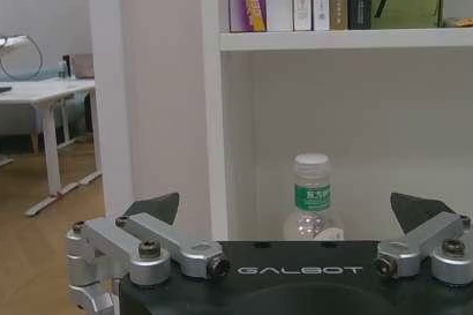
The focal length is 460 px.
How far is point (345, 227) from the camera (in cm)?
73.0
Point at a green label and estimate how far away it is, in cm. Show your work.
Pixel: (313, 200)
Edges: (295, 197), (329, 197)
Size in the image = 329 - 295 = 34 px
Physical size ≈ 3.8 cm
Distance = focal length · physical size / size in the image = 460 · 3.8 / 34 = 51.4 cm
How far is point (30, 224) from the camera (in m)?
2.658
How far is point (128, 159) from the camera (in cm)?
75.3
